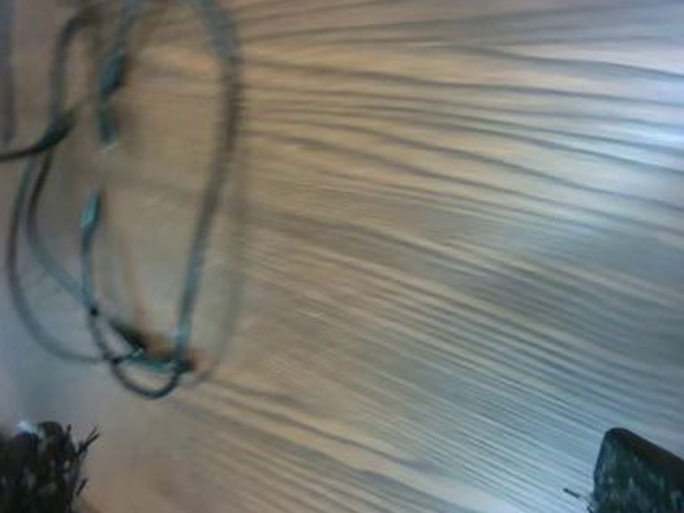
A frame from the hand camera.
what depth is the point at <60, 315> at
(in cm) No need to be exact. Don't use digits.
Forty centimetres
In this photo, does the point at <542, 41> lie less than 40 centimetres from the point the shot was taken from? Yes or no?
Yes
How far is the point at <483, 58> from where the picture was taken, in cm? No need to be exact. Don't use digits.
Eighteen centimetres
Which object has the greater depth, the point at <341, 368> or the point at <650, 434>?
The point at <341, 368>
farther from camera: the point at <2, 192> or the point at <478, 155>?
The point at <2, 192>
So how far is the point at <341, 368> from the point at <478, 155>, in cm? No need to be exact. Don't use digits.
Eleven centimetres
